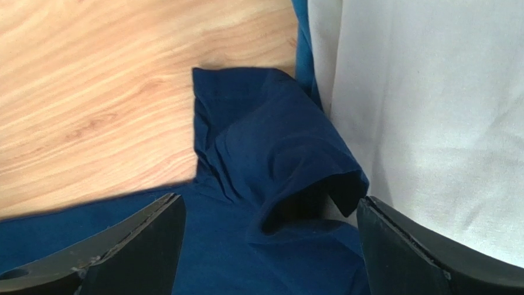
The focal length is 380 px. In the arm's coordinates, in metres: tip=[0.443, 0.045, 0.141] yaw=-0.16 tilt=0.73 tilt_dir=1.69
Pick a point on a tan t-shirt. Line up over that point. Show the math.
Tan t-shirt: at (498, 101)
Spot straight below the gripper: (312, 153)
Gap right in the picture ≈ 0.100 m
Gap up in the picture ≈ 0.038 m
Picture right, in the arm's axes = (cos(yaw), sin(yaw)) = (cos(-0.16), sin(-0.16)) = (0.987, -0.159)
Picture up, in the arm's axes = (-sin(yaw), cos(yaw)) = (0.159, 0.987)
Move = gap right × picture right + gap up × picture up = 0.100 × (0.987, -0.159) + 0.038 × (0.159, 0.987) = (0.105, 0.022) m
Goal = tip + move = (0.443, 0.045) + (0.105, 0.022) = (0.548, 0.067) m
Length of the move = √(0.105² + 0.022²) = 0.107 m
Lined up already (within 0.02 m)? 0.107 ≥ 0.02, so no
